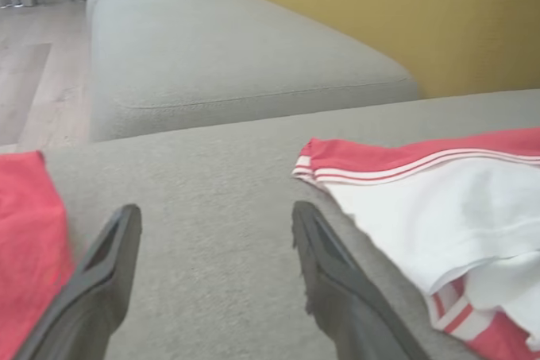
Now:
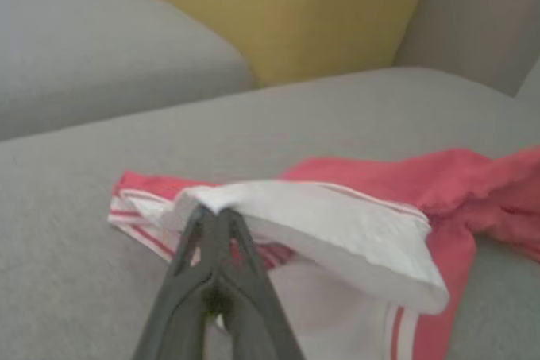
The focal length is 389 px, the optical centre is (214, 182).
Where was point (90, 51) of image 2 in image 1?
[269, 66]
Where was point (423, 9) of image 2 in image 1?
out of view
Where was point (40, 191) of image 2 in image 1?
[238, 151]
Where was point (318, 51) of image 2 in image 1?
[497, 67]
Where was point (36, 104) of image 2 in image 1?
[224, 106]
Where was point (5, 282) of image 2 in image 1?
[217, 201]
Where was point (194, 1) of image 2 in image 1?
[362, 28]
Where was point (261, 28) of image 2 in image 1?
[433, 47]
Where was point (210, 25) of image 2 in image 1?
[377, 49]
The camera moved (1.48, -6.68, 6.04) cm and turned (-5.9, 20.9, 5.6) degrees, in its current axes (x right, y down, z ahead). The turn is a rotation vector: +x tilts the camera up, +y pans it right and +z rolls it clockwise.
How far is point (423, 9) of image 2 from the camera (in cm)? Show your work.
Match in image 1: out of view, so can't triangulate
Estimated depth ≈ 75.2 cm
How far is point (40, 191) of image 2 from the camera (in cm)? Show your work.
Match in image 1: (238, 151)
Lens distortion: small
With the camera's turn undone = (238, 151) rotated by (5.9, -20.9, -5.6) degrees = (86, 112)
Shift in y = 112 - 191 = -79 px
Pixels from centre = 112 - 182 = -70 px
Depth = (focal length * move down - pixels from centre * move ahead) / shift = (389 * (-6.68) - (-70) * 6.04) / (-79) = (-2598.52 - (-422.8)) / (-79) = -2175.72 / (-79) = 27.5 cm
